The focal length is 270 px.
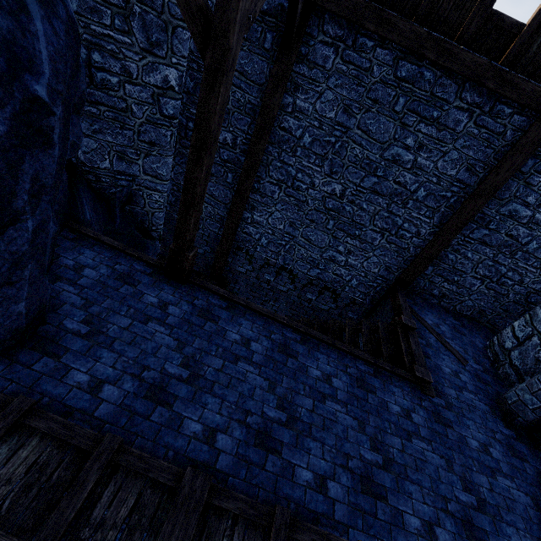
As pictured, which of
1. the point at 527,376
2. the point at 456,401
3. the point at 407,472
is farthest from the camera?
the point at 527,376

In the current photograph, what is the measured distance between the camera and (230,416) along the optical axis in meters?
3.55

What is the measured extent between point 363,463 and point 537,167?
6759 mm

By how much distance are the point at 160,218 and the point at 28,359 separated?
14.7ft

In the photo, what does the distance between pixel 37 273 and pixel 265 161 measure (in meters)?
5.28

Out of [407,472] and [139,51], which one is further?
[139,51]

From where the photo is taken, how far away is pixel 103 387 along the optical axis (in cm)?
328

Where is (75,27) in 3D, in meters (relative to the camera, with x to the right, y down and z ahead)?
(-2.17, -2.71, 3.01)

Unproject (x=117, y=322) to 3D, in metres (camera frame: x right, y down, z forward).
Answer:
(-2.24, 0.76, 3.97)

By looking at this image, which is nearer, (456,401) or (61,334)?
(61,334)

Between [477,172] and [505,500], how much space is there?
602cm

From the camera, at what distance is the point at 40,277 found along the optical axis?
3.28 meters

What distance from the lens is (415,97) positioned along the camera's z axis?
550 cm

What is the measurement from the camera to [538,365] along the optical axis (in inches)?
225

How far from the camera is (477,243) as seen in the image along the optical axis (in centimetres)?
678

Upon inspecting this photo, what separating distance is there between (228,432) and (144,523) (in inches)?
44.8

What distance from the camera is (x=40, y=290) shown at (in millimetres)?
3338

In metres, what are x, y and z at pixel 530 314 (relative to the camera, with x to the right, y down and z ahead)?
(6.27, 1.05, 6.52)

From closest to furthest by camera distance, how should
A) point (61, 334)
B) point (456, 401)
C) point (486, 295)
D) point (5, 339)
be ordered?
point (5, 339) < point (61, 334) < point (456, 401) < point (486, 295)

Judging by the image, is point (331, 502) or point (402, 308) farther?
point (402, 308)

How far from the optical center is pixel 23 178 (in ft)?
8.93

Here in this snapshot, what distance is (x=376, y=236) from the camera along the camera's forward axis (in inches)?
286

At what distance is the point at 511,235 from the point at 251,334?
21.9 ft
